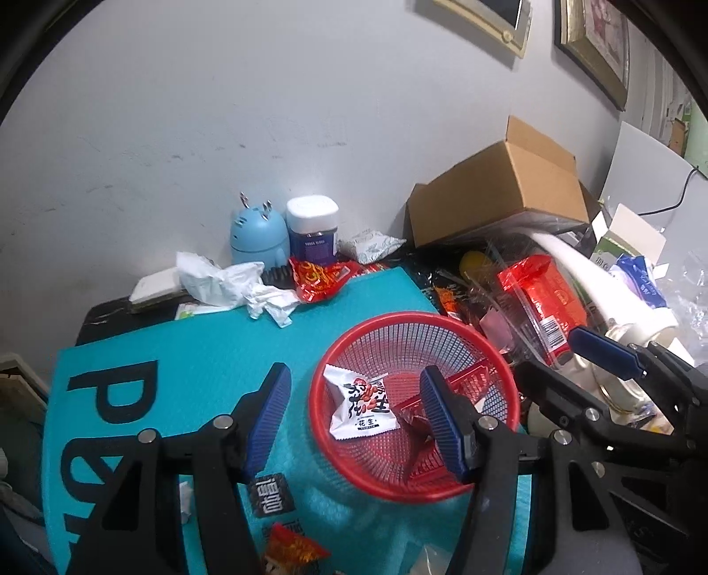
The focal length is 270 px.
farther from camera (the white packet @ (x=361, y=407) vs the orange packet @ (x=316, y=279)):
the orange packet
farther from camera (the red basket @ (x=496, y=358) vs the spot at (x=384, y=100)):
the spot at (x=384, y=100)
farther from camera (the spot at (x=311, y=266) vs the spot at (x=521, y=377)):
the spot at (x=311, y=266)
